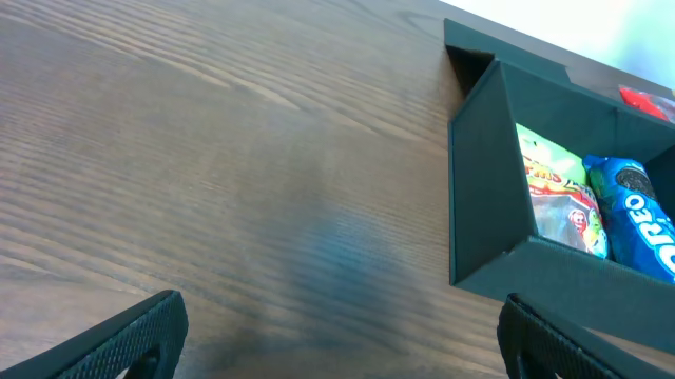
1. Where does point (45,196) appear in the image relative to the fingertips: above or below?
Above
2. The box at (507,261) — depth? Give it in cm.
~20.1 centimeters
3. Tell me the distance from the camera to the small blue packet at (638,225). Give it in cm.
~27.5 centimeters
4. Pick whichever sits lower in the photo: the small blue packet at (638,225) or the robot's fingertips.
The robot's fingertips
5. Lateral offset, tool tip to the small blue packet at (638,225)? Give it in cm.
Right: 24.3 centimeters
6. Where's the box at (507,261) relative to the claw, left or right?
Right
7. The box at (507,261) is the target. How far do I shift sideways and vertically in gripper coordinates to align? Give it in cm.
Right: 9.9 centimeters; down: 5.4 centimeters
